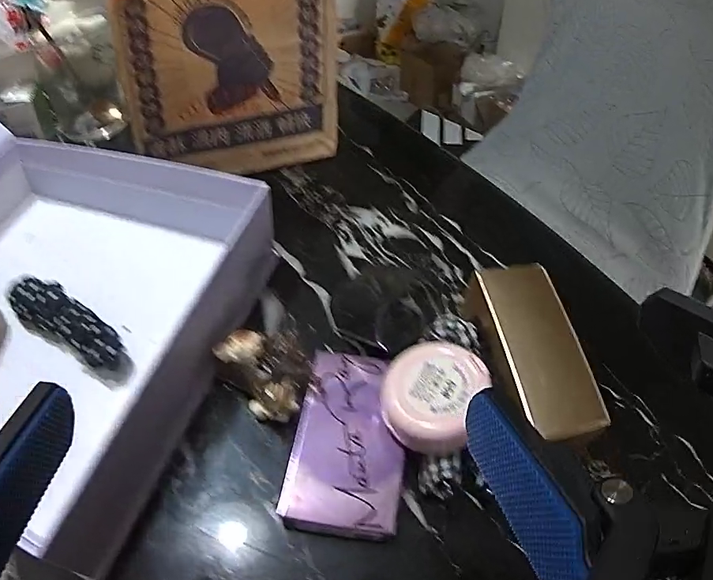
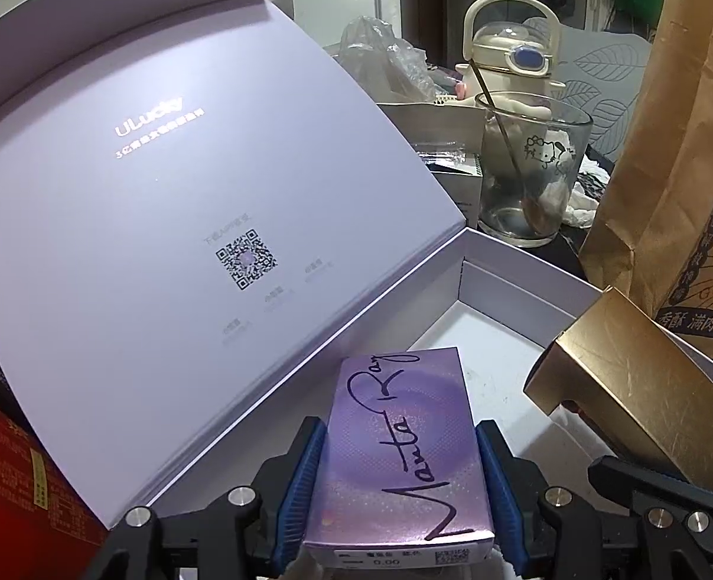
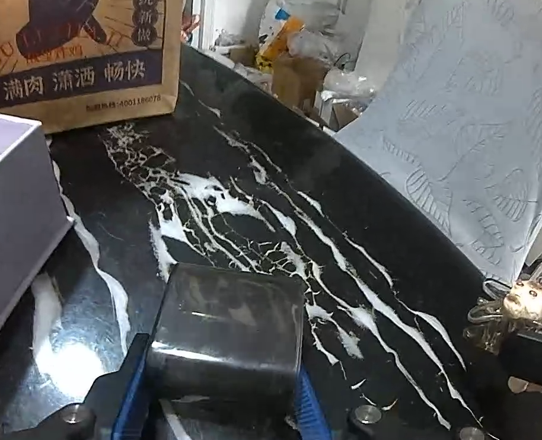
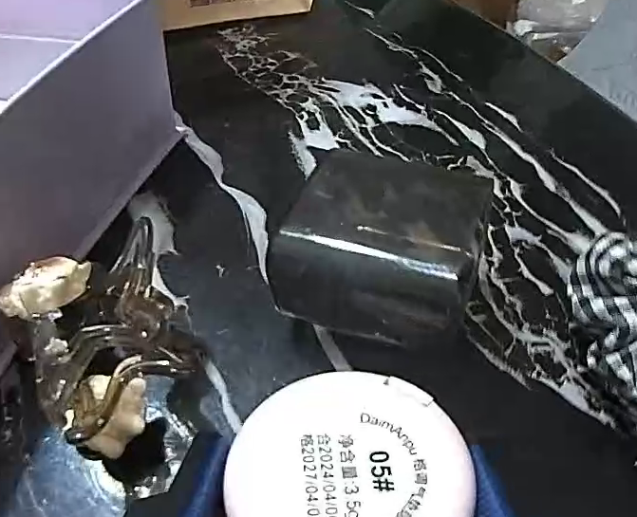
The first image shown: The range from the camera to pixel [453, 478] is 20.8 centimeters.
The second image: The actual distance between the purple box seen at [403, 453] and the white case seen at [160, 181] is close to 13.9 centimeters.
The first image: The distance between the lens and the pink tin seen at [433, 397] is 20.7 centimeters.
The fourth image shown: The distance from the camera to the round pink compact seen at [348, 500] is 9.7 centimeters.
